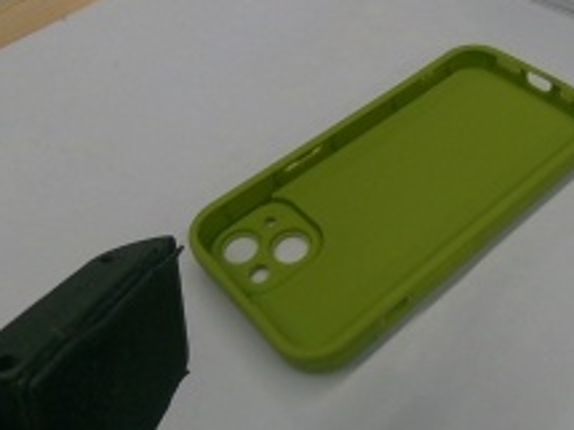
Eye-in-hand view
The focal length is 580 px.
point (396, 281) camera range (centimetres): 19.0
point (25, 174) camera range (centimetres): 26.3
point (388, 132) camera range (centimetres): 23.6
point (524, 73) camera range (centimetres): 23.5
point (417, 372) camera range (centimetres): 17.0
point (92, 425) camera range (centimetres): 7.2
